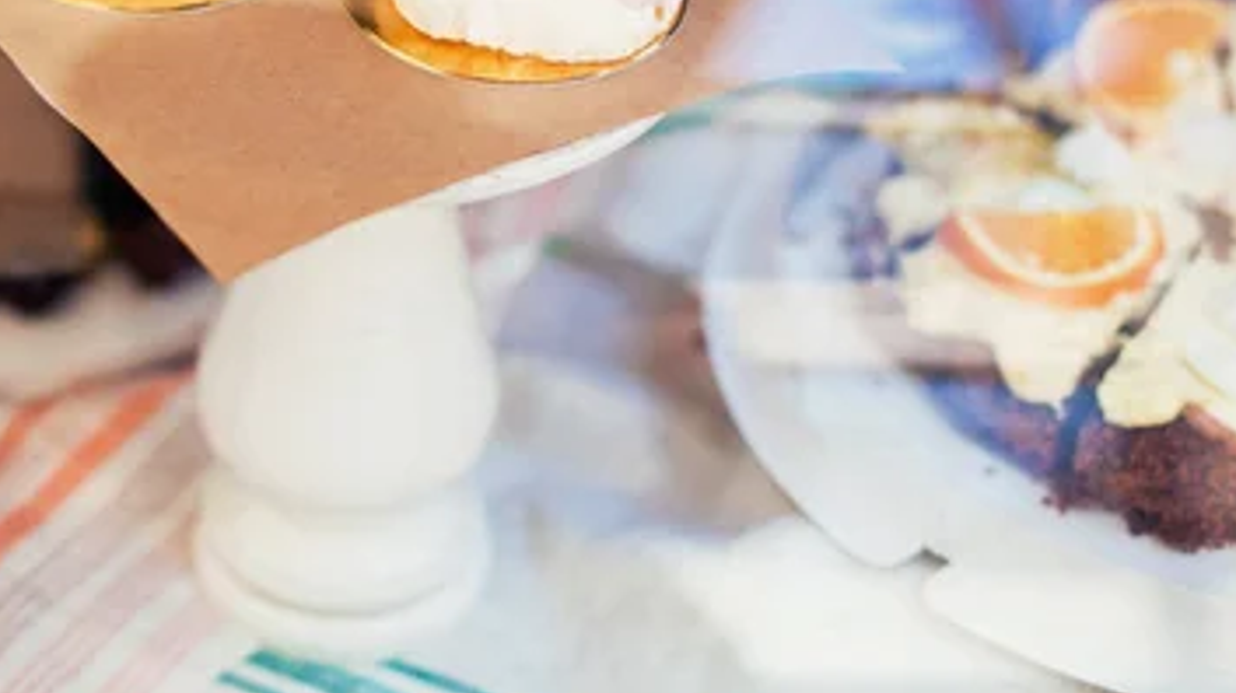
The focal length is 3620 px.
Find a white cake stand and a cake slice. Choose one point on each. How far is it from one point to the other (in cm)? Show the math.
White cake stand: at (358, 428), depth: about 98.0 cm
Cake slice: at (1013, 267), depth: about 101.3 cm
Difference in the image plane: about 18.9 cm
Depth difference = 101.3 - 98.0 = 3.3 cm
Distance = sqrt(difference in the image plane^2 + depth difference^2) = sqrt(18.9^2 + 3.3^2) = 19.2 cm
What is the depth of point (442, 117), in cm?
90.1
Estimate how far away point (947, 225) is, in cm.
104.0
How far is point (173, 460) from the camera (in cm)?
106.6
